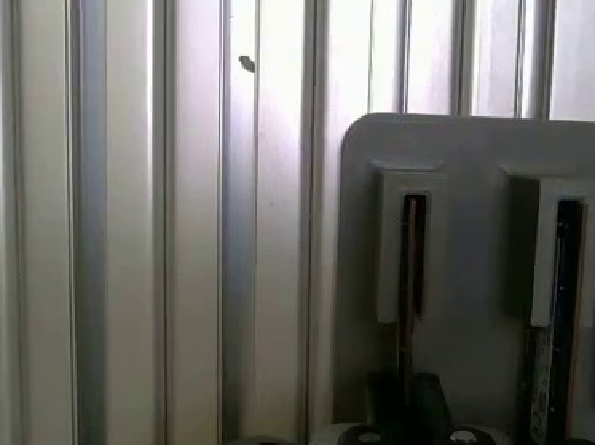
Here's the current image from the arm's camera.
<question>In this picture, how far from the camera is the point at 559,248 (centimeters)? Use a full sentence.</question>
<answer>Measured from the camera, the point at 559,248 is 14.0 centimeters away.</answer>
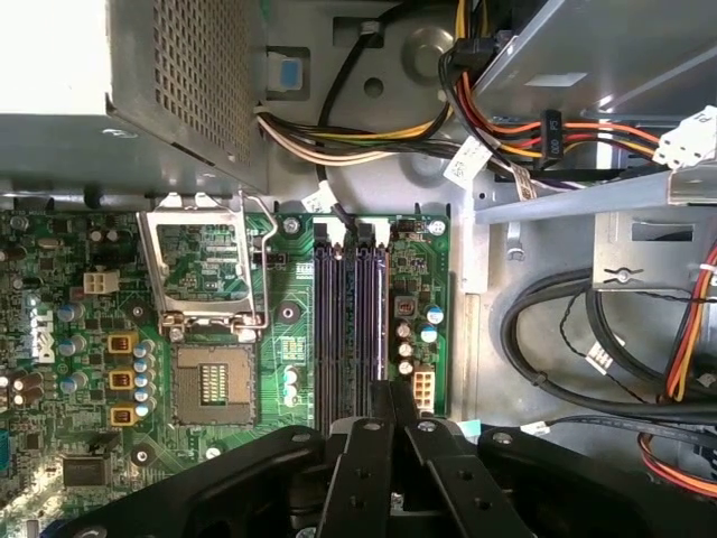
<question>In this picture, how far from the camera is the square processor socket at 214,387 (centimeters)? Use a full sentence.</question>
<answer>Measured from the camera, the square processor socket at 214,387 is 22.5 centimeters away.</answer>
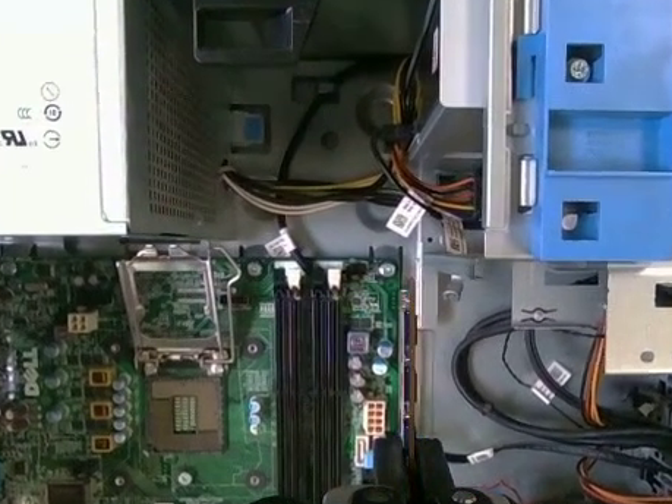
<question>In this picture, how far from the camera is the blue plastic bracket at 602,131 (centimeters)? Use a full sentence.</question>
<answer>Measured from the camera, the blue plastic bracket at 602,131 is 16.7 centimeters away.</answer>
